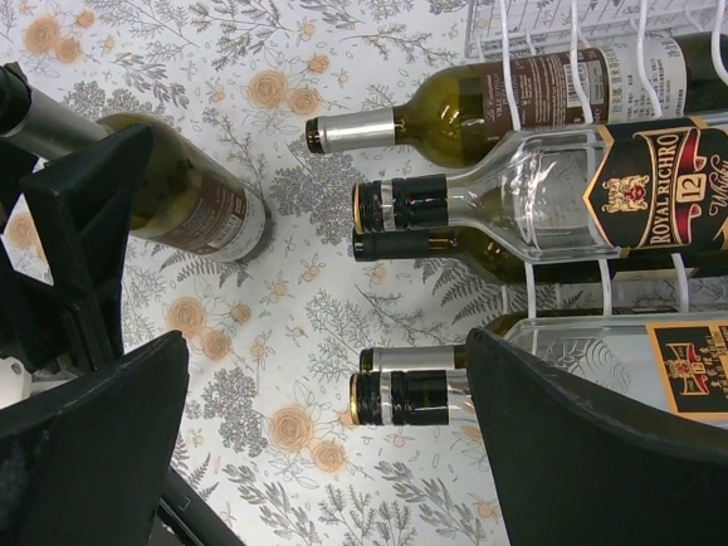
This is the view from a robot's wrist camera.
Question: How far apart are the fingertips and the wine bottle seen at 455,117 in centimeters?
Answer: 25.4 centimeters.

Question: Compared with the jaws, is the wine rack seen at 522,13 on the left or the right?
Answer: Right.

Question: What's the lateral misalignment of the black label seen at 656,195 relative to the jaws in centimeters?
Answer: Right by 15.2 centimeters.

Question: What is the depth value of the black label seen at 656,195 in centimeters?
Answer: 22.4 centimeters.

